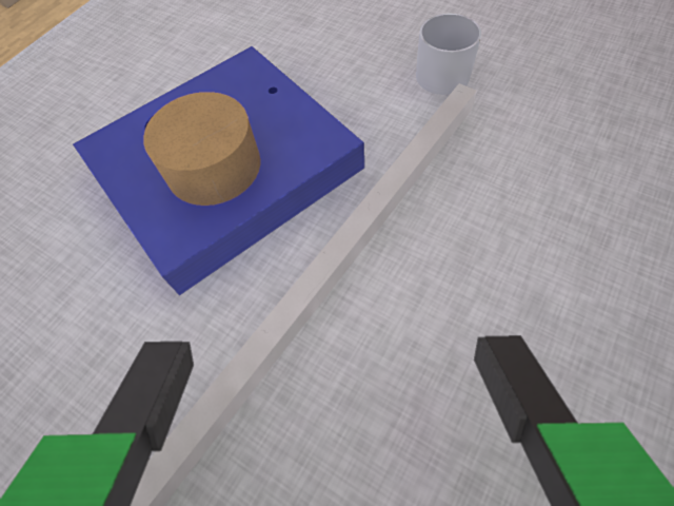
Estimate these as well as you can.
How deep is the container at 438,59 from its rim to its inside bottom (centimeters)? 2.4
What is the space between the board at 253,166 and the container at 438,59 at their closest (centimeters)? 6.2
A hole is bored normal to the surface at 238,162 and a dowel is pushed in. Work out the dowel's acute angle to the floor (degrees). 0
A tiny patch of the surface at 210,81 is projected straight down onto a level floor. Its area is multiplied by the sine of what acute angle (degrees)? 90
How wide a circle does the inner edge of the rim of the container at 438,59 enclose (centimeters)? 2.9
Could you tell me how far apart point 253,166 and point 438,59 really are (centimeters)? 11.3
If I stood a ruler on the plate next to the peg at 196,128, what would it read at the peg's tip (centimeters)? 2.4
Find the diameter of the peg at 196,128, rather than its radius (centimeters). 4.5
